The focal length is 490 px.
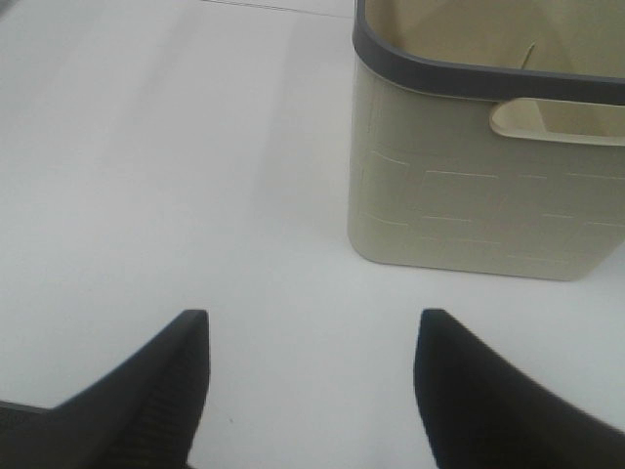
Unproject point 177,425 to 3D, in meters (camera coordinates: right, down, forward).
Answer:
(-0.026, 0.040, 0.095)

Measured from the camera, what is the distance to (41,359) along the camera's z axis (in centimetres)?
36.2

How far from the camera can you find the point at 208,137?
1.674 ft

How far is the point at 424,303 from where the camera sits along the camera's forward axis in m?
0.399

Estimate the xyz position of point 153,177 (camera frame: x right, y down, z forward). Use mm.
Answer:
(-153, -39, 473)

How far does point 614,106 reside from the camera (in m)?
0.268

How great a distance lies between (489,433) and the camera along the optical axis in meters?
0.080

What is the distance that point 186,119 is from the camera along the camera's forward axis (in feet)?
1.725

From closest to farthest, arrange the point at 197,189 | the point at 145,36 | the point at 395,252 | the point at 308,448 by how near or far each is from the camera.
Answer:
the point at 308,448
the point at 395,252
the point at 197,189
the point at 145,36

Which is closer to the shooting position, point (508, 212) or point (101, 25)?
point (508, 212)

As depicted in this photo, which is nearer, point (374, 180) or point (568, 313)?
point (374, 180)

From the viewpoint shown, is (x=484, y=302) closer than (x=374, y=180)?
No

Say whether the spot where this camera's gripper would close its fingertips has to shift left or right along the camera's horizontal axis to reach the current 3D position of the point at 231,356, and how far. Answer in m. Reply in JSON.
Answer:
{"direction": "left", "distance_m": 0.061}

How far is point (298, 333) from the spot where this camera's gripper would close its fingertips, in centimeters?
26.5

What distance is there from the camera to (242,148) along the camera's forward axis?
1.652ft

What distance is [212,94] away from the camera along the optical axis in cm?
55.4

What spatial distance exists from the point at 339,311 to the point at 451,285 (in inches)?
3.84

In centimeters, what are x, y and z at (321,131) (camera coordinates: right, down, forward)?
(1.0, -9.3, 52.5)

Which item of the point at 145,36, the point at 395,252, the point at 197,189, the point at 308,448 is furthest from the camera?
the point at 145,36

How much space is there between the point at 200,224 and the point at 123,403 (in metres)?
0.373

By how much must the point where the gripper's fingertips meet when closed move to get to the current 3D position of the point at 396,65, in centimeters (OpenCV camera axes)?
(4.4, -11.1, 13.6)

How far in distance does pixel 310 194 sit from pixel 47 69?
35.0cm

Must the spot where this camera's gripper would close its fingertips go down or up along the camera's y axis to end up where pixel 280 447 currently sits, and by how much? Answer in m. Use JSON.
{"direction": "down", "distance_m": 0.122}

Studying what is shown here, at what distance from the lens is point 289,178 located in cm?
48.0

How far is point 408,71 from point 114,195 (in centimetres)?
31.3

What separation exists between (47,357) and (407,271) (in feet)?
0.940

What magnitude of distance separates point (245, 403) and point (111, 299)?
13.9 centimetres
